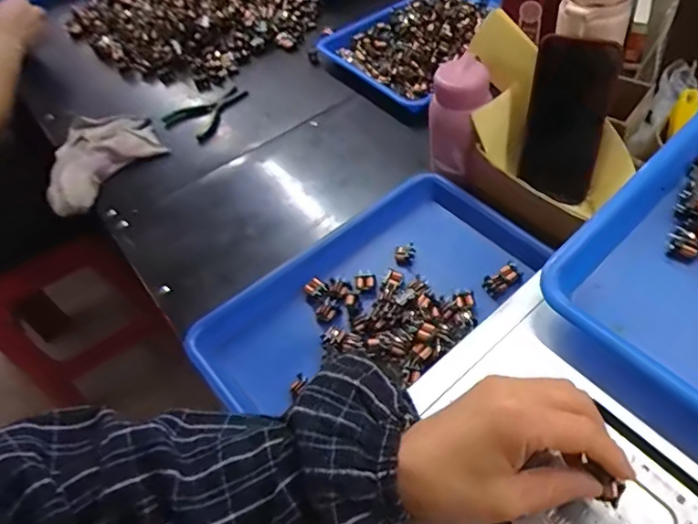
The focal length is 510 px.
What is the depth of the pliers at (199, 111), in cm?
77.0
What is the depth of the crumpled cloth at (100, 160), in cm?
69.1
